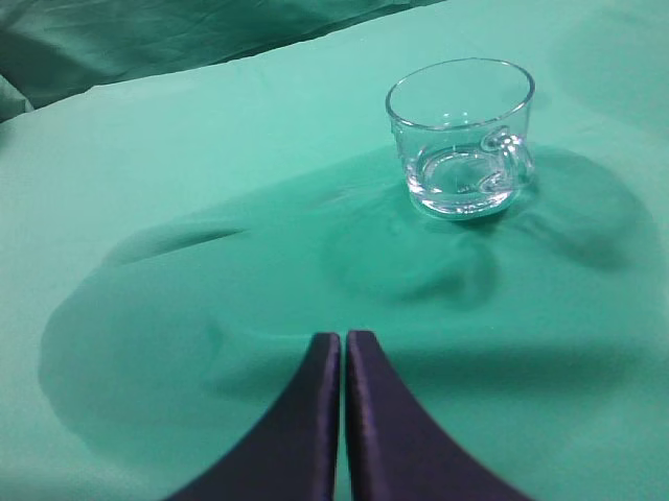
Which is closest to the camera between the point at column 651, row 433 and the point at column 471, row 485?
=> the point at column 471, row 485
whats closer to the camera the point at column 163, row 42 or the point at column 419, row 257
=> the point at column 419, row 257
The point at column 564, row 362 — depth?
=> 249 mm
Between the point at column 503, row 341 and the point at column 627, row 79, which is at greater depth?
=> the point at column 627, row 79
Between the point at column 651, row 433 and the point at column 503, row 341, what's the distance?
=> 72 mm
